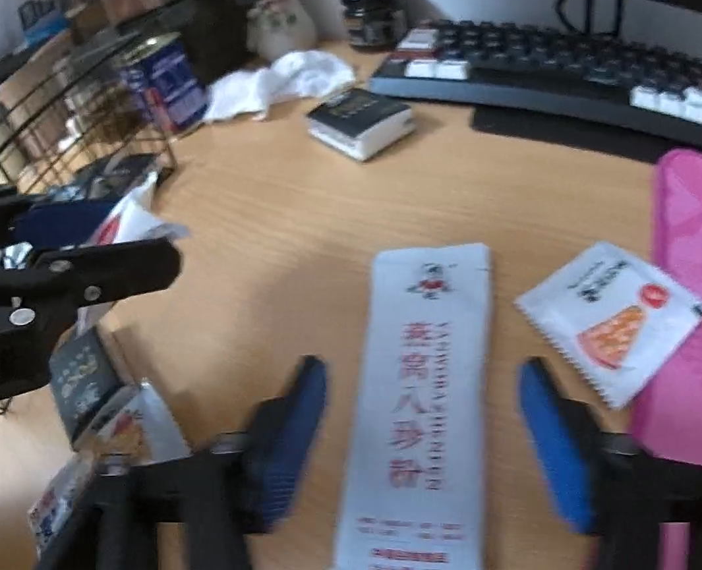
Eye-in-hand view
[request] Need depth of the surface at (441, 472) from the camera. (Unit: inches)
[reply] 5 in
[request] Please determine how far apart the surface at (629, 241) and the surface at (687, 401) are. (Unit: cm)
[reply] 9 cm
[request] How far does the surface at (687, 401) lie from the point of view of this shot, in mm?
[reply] 112 mm
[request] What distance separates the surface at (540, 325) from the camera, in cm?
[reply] 15 cm
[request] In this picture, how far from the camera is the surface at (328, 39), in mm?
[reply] 425 mm
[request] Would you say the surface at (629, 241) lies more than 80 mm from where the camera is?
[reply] yes
